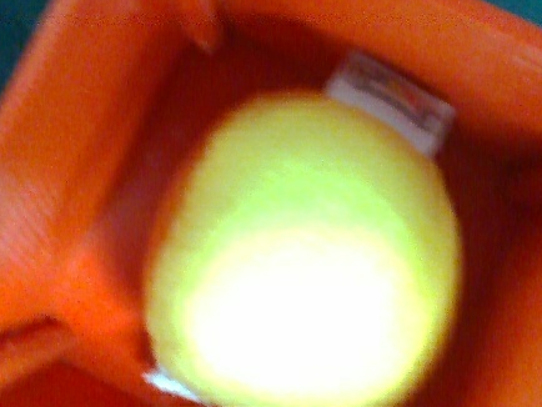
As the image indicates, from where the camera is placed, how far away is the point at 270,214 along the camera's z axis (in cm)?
13.0

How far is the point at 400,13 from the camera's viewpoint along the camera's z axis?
0.127 m

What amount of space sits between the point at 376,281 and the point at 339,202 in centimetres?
1.5

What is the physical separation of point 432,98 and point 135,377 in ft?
0.327

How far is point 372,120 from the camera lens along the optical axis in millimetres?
145

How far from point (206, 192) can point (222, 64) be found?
6.1 cm

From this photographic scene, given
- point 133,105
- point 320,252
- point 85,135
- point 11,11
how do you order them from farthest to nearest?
point 11,11 > point 133,105 > point 85,135 > point 320,252

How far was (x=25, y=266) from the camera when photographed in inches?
6.16

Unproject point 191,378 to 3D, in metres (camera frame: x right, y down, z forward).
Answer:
(-0.015, 0.033, 0.141)

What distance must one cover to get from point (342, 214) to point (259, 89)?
71 mm

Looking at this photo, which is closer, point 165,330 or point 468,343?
point 165,330

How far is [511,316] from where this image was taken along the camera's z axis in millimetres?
162

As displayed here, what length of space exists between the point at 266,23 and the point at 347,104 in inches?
1.19

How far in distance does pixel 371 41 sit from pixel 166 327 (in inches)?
2.62

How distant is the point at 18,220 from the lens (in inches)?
5.49

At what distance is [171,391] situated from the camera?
0.618 feet

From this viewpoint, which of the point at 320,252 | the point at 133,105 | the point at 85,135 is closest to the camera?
the point at 320,252

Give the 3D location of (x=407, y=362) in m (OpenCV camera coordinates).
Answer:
(0.025, 0.029, 0.138)

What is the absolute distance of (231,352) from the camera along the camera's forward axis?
0.435 feet

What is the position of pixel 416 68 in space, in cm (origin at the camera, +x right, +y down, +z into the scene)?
(2.8, -2.6, 14.7)

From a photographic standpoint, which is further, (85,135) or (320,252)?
(85,135)

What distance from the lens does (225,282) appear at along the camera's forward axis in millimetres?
131

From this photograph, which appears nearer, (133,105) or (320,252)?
(320,252)
